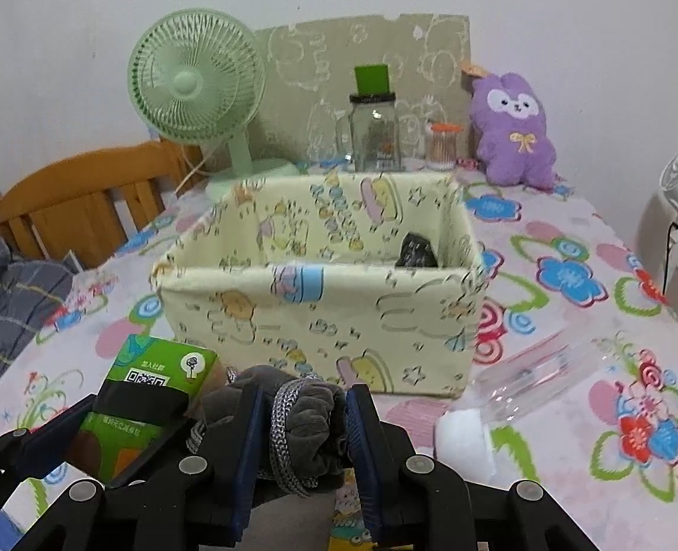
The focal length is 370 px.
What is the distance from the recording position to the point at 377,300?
181 millimetres

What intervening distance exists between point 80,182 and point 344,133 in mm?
677

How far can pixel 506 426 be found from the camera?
0.646 ft

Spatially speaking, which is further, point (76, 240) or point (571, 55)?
point (76, 240)

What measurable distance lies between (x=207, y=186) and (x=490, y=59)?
56.8 cm

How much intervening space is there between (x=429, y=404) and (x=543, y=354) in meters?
0.09

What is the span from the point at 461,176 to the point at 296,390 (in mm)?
536

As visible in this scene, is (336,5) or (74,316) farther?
(336,5)

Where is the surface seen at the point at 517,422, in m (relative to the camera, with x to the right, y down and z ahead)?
(0.115, 0.090, 0.198)

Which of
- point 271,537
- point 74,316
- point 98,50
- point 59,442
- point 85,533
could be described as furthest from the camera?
point 98,50

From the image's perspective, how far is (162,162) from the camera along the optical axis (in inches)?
27.40

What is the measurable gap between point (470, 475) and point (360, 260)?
0.701 feet

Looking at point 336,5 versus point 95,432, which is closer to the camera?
point 95,432

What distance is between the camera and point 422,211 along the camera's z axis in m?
0.30

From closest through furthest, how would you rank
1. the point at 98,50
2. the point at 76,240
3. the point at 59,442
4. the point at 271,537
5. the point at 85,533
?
1. the point at 85,533
2. the point at 59,442
3. the point at 271,537
4. the point at 98,50
5. the point at 76,240

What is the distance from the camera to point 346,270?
18.0 centimetres

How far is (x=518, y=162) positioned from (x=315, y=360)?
463mm

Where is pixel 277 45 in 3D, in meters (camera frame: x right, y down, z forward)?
(-0.103, -0.432, 0.579)

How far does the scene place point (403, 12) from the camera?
51.7cm

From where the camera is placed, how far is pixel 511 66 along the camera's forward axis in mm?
536

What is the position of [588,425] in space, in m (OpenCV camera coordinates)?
(0.168, 0.093, 0.184)

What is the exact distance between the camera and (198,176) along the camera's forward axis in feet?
2.33

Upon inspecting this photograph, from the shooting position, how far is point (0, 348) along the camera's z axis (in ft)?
1.94
